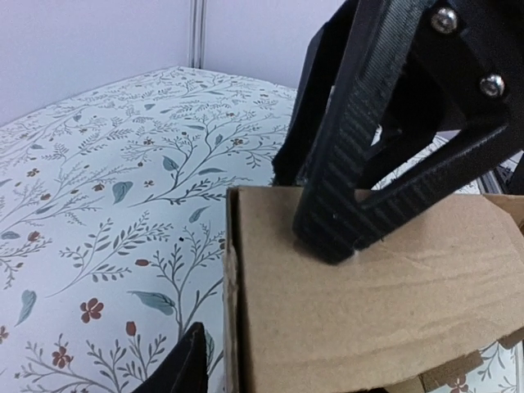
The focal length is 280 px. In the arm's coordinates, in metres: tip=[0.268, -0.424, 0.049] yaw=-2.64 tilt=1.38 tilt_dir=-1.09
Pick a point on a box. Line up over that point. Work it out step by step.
Box: pixel (397, 318)
Spot straight below the gripper: (260, 337)
Error right in the image ≈ 0.026 m
Error up in the image ≈ -0.018 m (measured parallel to the ground, though from here the point appears above the landing spot)
Image right, in the arm's axes = (cos(yaw), sin(yaw)) = (cos(-2.64), sin(-2.64)) = (-0.877, -0.481)
Image up, in the arm's axes = (-sin(yaw), cos(yaw)) = (0.481, -0.877)
Move = error right * image right + error up * image up = 0.026 * (-0.877, -0.481) + (-0.018) * (0.481, -0.877) = (-0.031, 0.003) m
New position = tip + move = (0.268, -0.424) + (-0.031, 0.003) = (0.237, -0.421) m
Distance to move = sqrt((-0.031)^2 + 0.003^2) = 0.031 m
Already lined up (within 0.02 m)? 0.031 >= 0.02, so no
